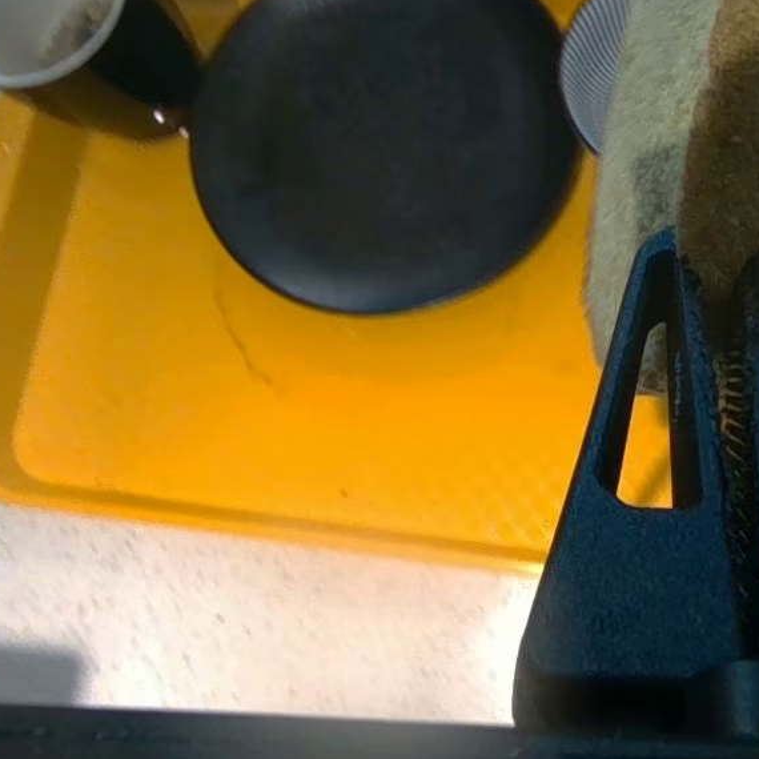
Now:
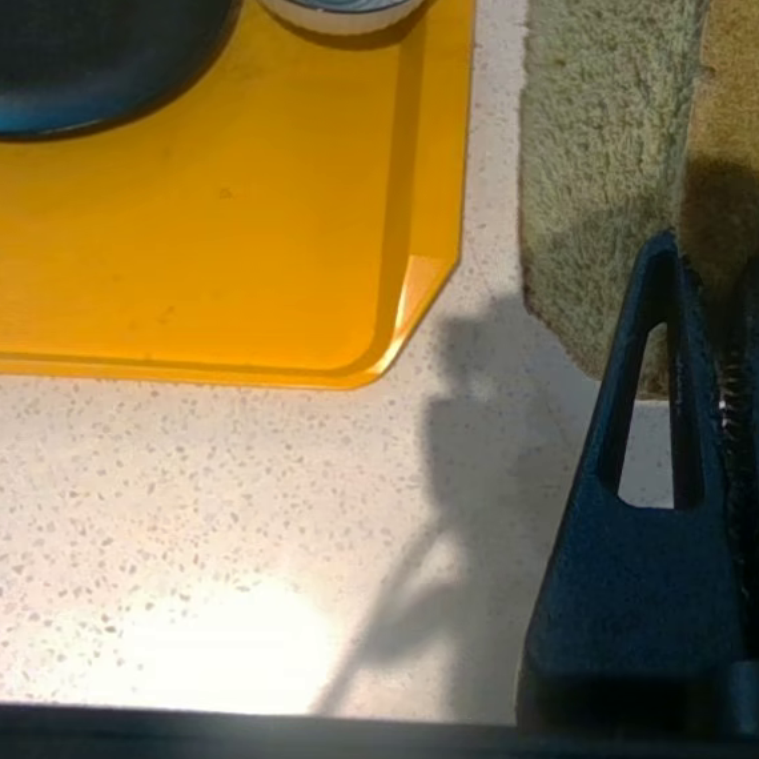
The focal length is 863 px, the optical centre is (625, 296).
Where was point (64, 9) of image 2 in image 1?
[423, 179]
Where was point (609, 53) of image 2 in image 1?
moved
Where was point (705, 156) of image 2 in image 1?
moved
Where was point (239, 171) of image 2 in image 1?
[578, 338]
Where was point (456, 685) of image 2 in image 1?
out of view
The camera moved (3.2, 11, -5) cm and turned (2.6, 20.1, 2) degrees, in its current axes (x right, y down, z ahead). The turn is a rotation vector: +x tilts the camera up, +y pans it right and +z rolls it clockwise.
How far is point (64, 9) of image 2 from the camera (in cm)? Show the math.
In image 1: (423, 179)
Lens distortion: small
With the camera's turn undone = (423, 179) rotated by (-2.6, -20.1, -2) degrees = (57, 217)
Disparity in y = 217 - 9 = 208 px
Pixels from centre = 217 - 296 = -79 px
Depth = (focal length * move down - pixels from centre * move ahead) / disparity = (863 * 11 - (-79) * (-5)) / 208 = (9493 - 395) / 208 = 9098 / 208 = 43.7 cm
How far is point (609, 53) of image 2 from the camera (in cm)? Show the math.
In image 1: it moved, so can't triangulate
Estimated depth ≈ 16.1 cm
